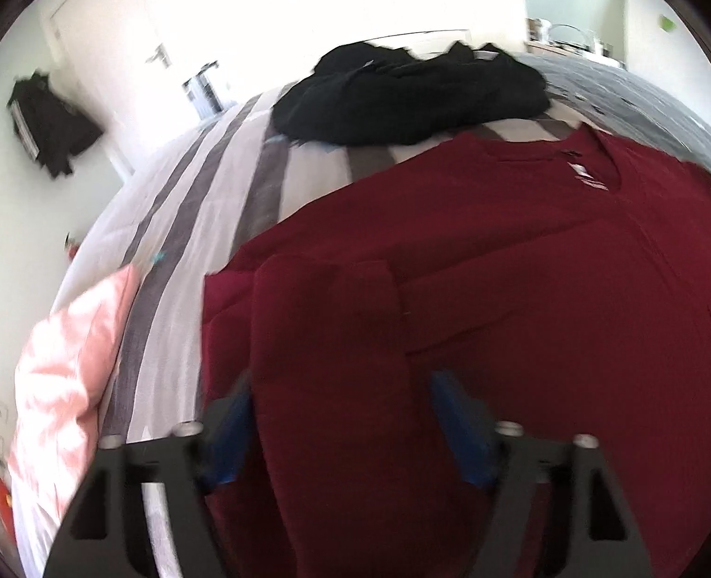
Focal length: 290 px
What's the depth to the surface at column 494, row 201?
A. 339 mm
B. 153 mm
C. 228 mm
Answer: B
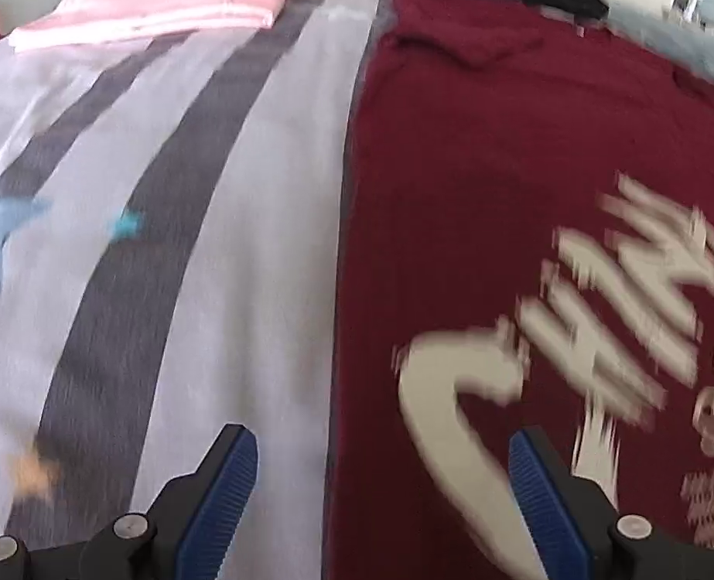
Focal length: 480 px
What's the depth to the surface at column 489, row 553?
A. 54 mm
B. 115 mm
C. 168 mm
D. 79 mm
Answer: B
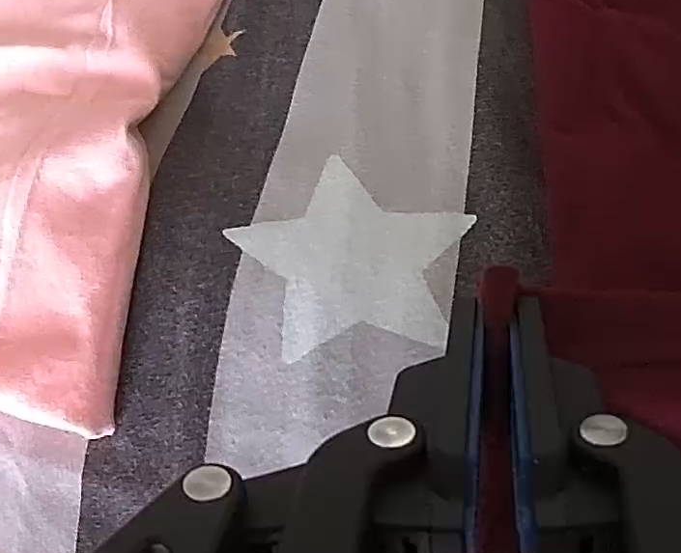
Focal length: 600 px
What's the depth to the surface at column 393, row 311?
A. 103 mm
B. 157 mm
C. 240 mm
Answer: B
